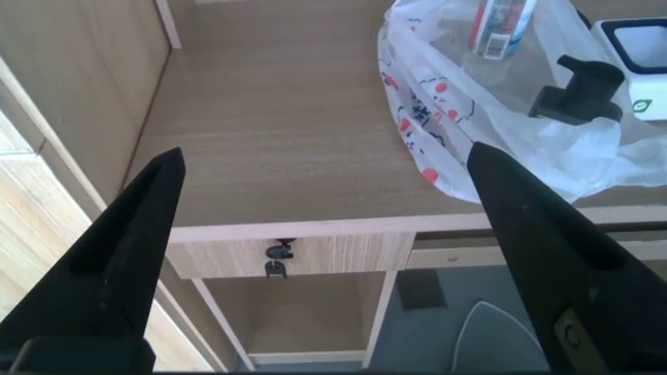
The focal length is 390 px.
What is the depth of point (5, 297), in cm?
49.5
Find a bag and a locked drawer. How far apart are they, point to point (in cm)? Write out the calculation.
Bag: pixel (458, 108), depth ~ 35.2 cm
Locked drawer: pixel (361, 252), depth ~ 44.5 cm
Difference across the image ~ 16.6 cm
Depth difference = 44.5 - 35.2 = 9.3 cm
Straight-line distance = sqrt(difference across the image**2 + depth difference**2) = sqrt(16.6**2 + 9.3**2) = 19.0 cm
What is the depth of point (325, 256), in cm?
45.0
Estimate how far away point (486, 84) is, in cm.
44.8
